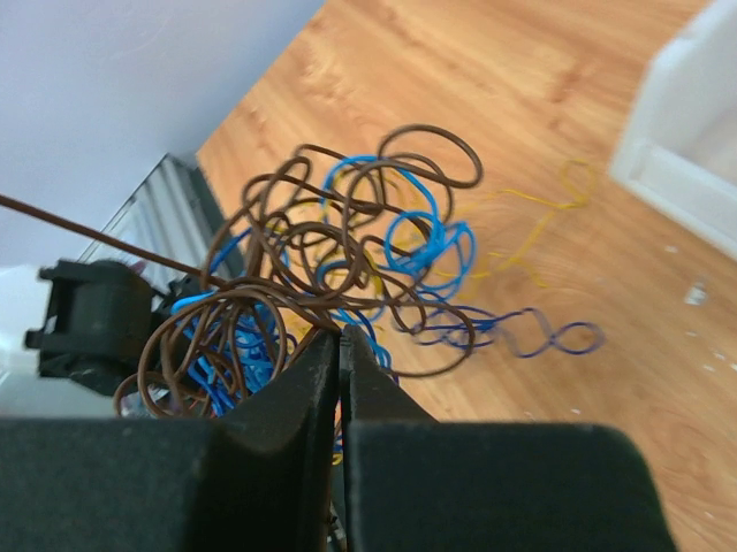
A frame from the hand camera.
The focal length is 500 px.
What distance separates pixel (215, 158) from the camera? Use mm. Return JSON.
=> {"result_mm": 565}
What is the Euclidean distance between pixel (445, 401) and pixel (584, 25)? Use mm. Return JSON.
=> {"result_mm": 280}
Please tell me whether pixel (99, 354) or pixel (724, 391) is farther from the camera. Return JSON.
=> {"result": "pixel (99, 354)"}
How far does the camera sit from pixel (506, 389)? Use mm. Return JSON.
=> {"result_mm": 295}
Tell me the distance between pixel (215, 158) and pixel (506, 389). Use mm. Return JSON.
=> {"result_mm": 424}
